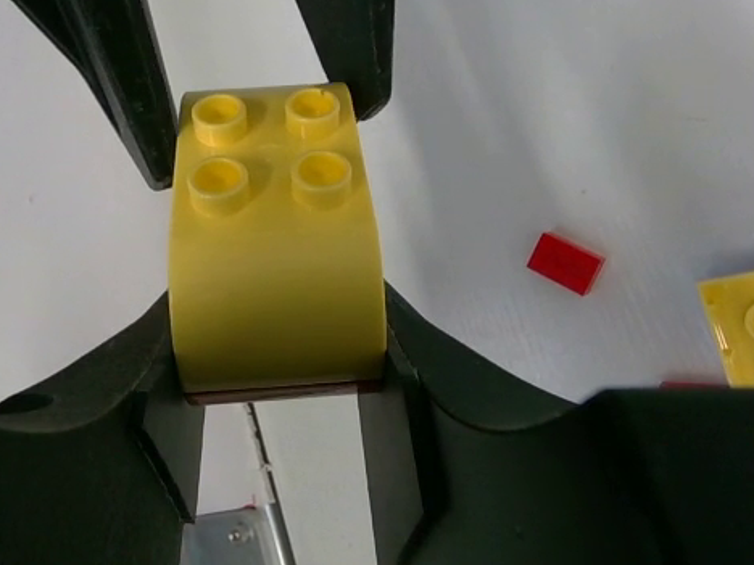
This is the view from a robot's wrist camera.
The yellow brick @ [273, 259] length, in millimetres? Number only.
52
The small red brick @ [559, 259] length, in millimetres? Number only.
24
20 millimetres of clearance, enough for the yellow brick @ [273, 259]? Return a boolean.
False
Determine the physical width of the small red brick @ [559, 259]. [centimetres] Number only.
1.6
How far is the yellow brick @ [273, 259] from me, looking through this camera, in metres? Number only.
0.095
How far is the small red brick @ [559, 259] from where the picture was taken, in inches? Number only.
9.7
